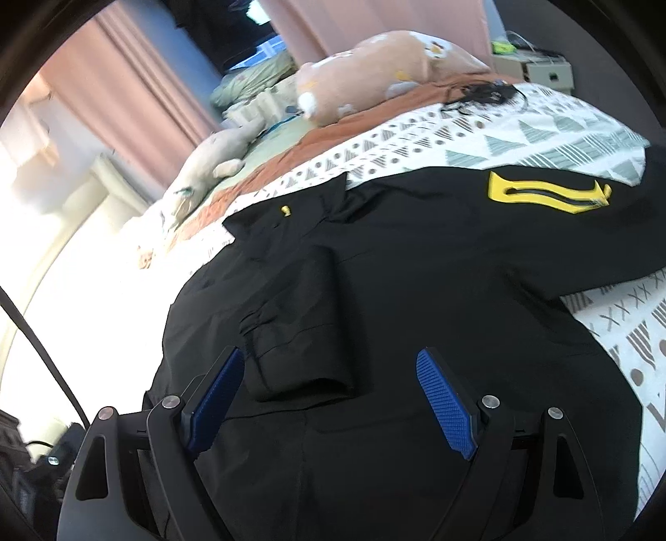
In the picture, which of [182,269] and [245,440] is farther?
[182,269]

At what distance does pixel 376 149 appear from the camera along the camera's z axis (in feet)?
1.56

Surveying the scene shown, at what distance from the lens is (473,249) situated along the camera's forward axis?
217 mm

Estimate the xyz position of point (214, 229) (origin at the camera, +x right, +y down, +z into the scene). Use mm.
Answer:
(-330, -128, 680)

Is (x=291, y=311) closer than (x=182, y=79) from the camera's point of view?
Yes

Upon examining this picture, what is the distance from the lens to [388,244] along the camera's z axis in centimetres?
28.0

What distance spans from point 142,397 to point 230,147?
0.95m

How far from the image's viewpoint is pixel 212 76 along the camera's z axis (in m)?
1.00

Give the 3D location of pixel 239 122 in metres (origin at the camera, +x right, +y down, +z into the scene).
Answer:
(-0.448, -0.743, 1.056)

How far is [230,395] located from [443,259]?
0.695 feet

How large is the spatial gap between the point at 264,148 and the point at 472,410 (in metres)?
1.07

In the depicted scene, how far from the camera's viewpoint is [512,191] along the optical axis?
229 mm

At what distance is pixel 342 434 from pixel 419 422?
0.06m

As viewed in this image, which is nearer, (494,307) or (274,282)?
(494,307)

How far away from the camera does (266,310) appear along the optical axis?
30.2 centimetres

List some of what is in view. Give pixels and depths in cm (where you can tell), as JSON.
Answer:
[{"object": "white patterned cover", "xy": [520, 137]}, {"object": "tan plush toy", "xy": [391, 63], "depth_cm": 52.4}, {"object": "small cabinet", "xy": [537, 69]}, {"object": "yellow emblem", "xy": [550, 192]}, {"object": "pale plush toy", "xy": [208, 167], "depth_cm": 90.4}]

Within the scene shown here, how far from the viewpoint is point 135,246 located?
94.9cm

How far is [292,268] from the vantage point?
328 millimetres
